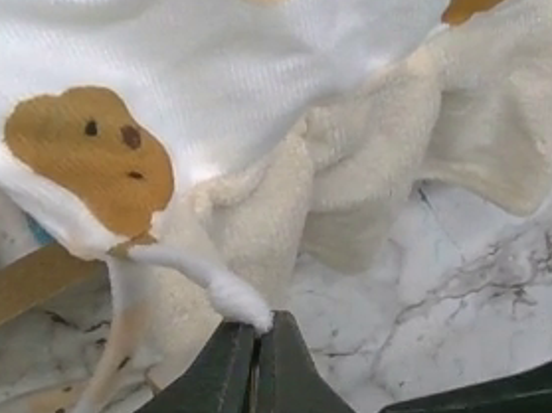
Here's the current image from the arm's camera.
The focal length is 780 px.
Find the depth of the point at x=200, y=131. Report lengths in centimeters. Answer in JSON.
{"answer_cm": 19.7}

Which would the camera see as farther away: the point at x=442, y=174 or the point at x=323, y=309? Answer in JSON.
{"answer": "point at x=323, y=309"}

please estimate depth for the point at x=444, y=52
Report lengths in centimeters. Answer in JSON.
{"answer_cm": 23.6}

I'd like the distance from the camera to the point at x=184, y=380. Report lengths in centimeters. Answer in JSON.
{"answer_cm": 10.5}

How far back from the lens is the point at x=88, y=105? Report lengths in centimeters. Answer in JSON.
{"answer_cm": 17.5}

